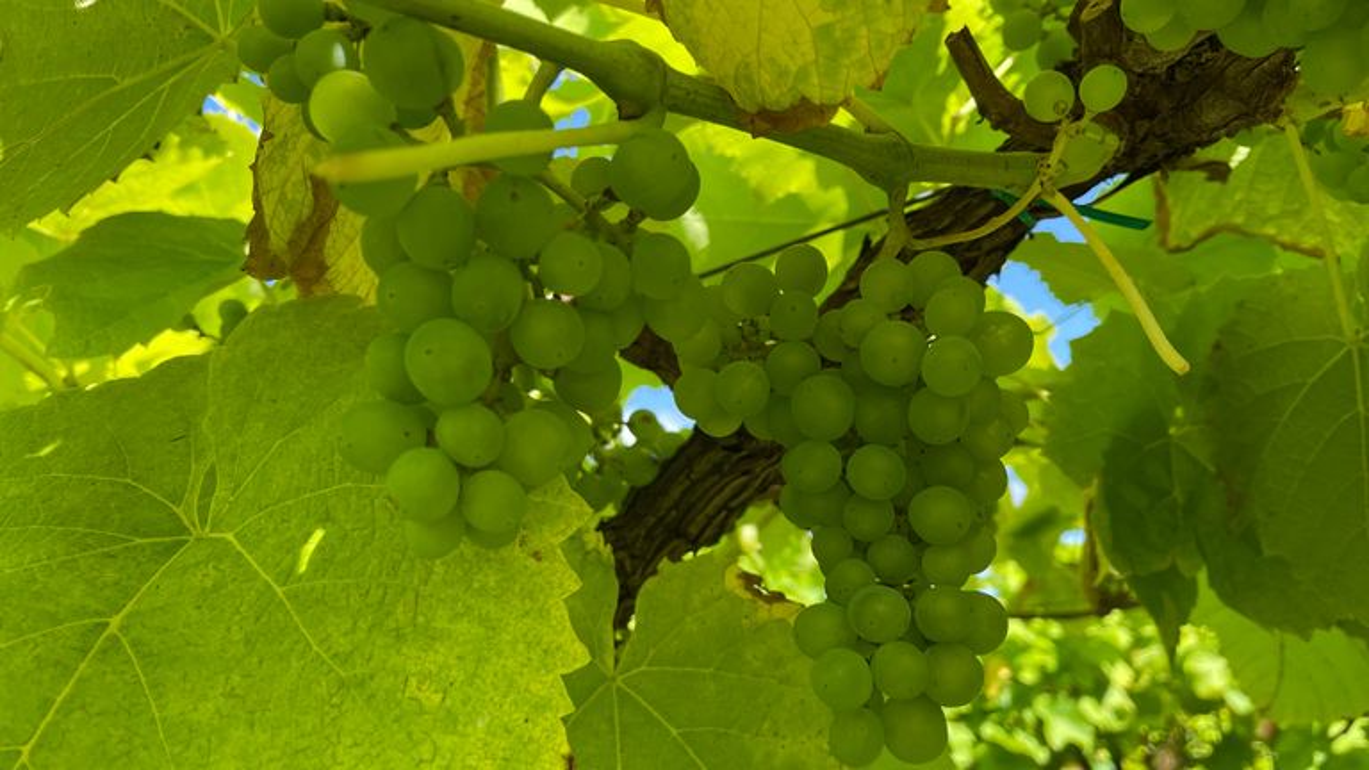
(1) How far does the camera sit from the vine stem at pixel (467, 150) in centimeters? Roughly is fine. Leave out the unit.
Solution: 28
(2) which one is more distant the green grape at pixel (412, 63) or the grapevine leaf at pixel (132, 278)
Solution: grapevine leaf
(3) Which object lies further away from the lens, the spot at (232, 196) or the spot at (854, 592)?
Solution: spot at (232, 196)
